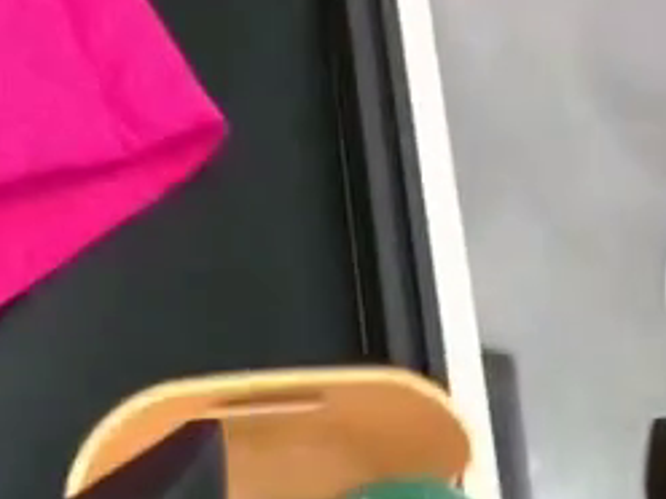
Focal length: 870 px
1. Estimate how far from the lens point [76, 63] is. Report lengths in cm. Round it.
28 cm.
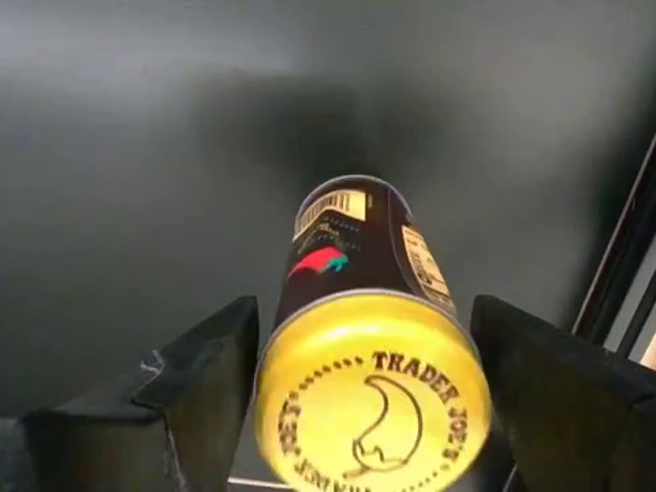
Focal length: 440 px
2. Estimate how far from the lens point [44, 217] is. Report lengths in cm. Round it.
19 cm.
